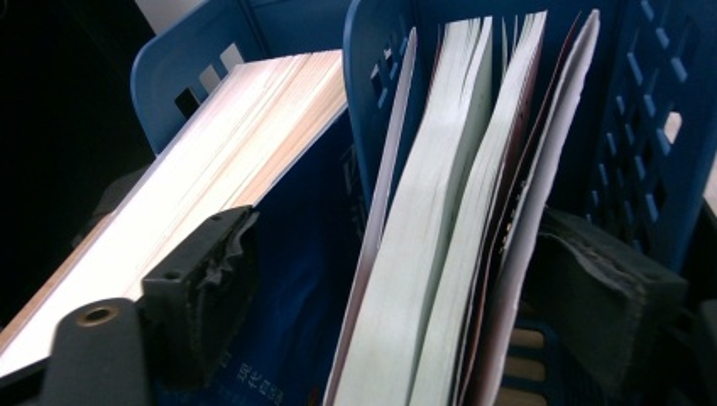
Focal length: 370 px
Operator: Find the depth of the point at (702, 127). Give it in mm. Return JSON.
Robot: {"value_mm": 82}
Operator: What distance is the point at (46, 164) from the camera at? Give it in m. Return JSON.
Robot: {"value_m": 1.334}
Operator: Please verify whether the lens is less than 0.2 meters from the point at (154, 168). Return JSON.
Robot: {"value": true}
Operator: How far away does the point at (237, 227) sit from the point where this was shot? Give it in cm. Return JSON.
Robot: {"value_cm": 8.0}
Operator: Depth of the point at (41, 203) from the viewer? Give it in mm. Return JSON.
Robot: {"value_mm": 1342}
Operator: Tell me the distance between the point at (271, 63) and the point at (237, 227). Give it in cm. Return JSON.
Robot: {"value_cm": 10.8}
